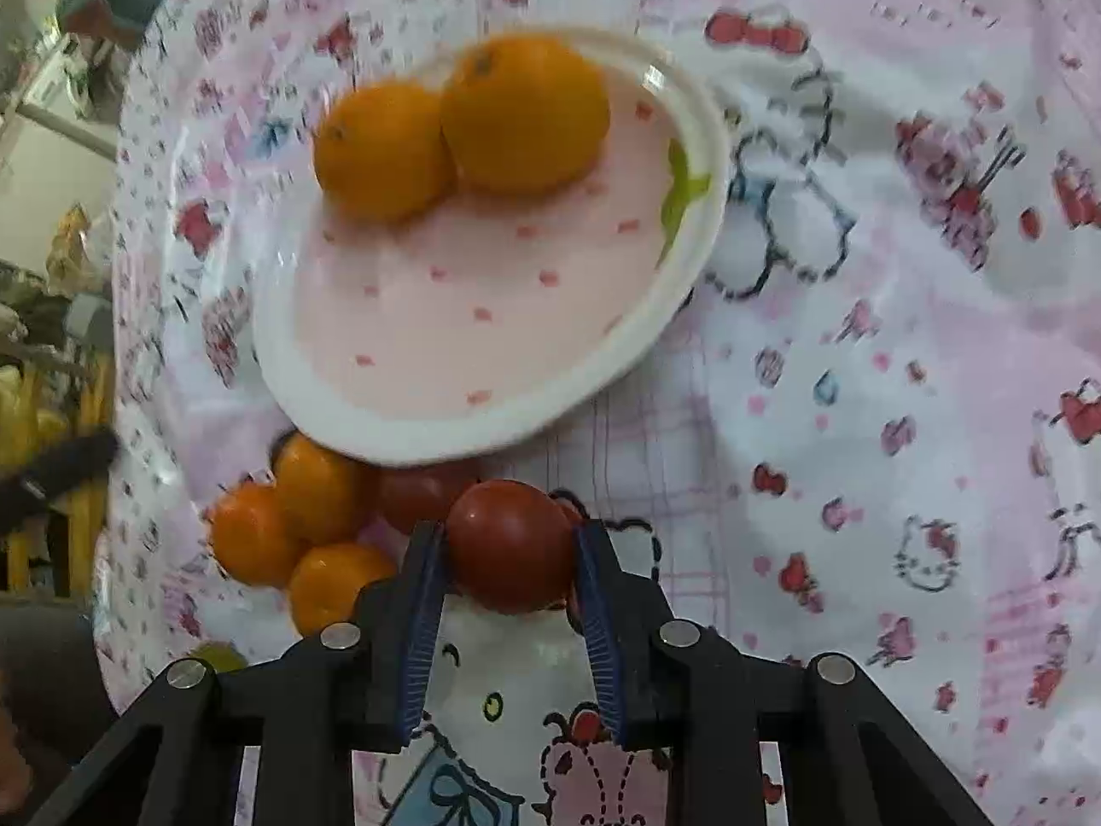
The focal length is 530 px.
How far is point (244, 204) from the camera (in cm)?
26.7
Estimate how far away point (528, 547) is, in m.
0.112
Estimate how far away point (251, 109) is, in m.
0.302
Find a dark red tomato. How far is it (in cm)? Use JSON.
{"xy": [509, 535], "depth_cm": 11.3}
